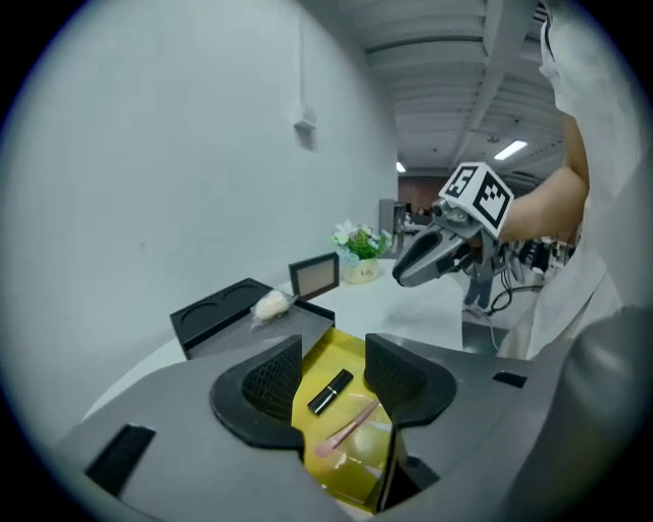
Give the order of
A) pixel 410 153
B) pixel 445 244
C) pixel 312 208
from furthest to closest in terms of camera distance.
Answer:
1. pixel 410 153
2. pixel 312 208
3. pixel 445 244

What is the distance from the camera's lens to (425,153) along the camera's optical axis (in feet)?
10.969

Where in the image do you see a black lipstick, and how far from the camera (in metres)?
[331,392], 0.164 metres

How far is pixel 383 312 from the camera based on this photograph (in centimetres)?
35.5

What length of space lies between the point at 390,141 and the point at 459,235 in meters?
2.041

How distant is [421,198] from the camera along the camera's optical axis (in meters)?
4.798

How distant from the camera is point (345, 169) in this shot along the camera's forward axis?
78.6 centimetres

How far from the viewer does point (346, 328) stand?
31.1 cm

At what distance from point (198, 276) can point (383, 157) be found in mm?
1718

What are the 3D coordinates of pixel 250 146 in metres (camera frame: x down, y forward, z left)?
(-0.323, 0.349, 0.228)

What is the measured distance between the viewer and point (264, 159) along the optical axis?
398 mm

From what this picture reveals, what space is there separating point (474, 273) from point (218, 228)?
0.531 metres

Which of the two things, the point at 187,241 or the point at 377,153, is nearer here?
the point at 187,241

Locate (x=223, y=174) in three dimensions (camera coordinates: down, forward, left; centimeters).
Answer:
(-21.5, 31.4, 27.0)

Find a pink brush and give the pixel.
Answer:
(353, 424)

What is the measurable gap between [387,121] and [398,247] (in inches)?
61.82

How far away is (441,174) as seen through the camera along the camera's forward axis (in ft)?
13.853

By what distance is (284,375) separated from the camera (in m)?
0.073

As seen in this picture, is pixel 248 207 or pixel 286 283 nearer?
pixel 248 207
